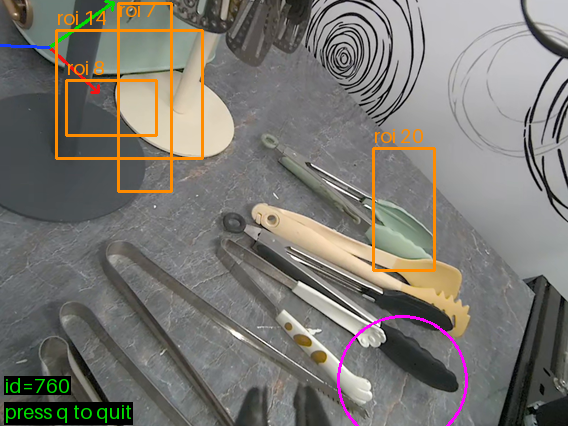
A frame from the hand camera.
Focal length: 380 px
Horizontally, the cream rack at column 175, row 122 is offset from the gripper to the left.
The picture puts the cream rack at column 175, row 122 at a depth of 42.9 cm.
